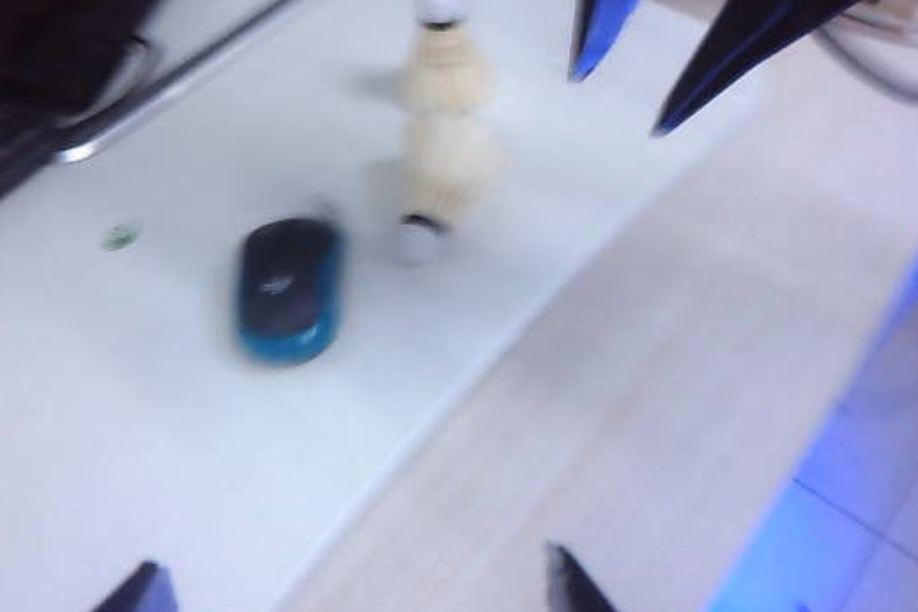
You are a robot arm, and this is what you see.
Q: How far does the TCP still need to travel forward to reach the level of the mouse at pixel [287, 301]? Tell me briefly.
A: 28.9cm.
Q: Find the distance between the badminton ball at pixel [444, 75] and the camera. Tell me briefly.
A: Looks like 51.4cm.
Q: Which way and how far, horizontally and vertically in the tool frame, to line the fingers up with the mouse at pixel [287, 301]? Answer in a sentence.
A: To center the mouse at pixel [287, 301] on the tool axis, the gripper moves 7.0cm to the left and 14.5cm down.
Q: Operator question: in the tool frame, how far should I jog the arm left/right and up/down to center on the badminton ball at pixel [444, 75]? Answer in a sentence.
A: The gripper should go 1.2cm to the right and 6.9cm down.
